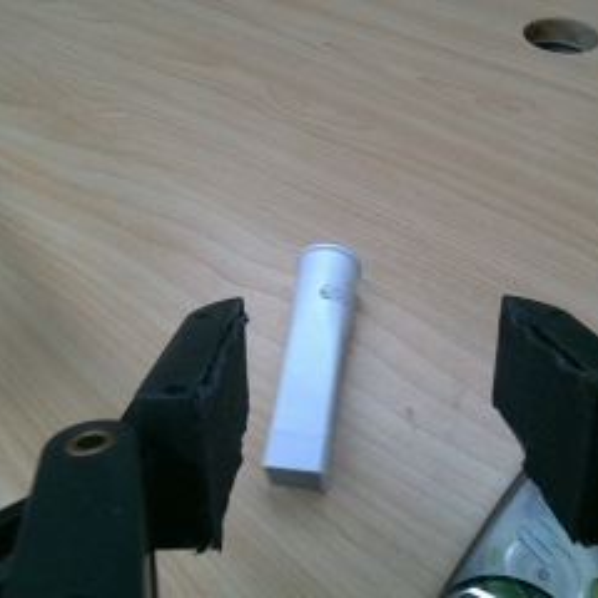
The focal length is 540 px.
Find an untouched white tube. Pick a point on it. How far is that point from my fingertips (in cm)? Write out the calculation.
Where the fingertips would meet: pixel (368, 330), depth ≈ 11.2 cm
Untouched white tube: pixel (315, 367), depth ≈ 18.3 cm
Forward = object depth - fingertip depth = 18.3 - 11.2 = 7.1 cm
Right of the fingertips ≈ -1.2 cm
Down from the fingertips ≈ 1.7 cm
Straight-line distance = sqrt(forward^2 + right^2 + down^2) = sqrt(7.1^2 + (-1.2)^2 + 1.7^2) = 7.4 cm
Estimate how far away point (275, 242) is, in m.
0.249
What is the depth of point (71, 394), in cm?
20.3
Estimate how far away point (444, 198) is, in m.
0.265
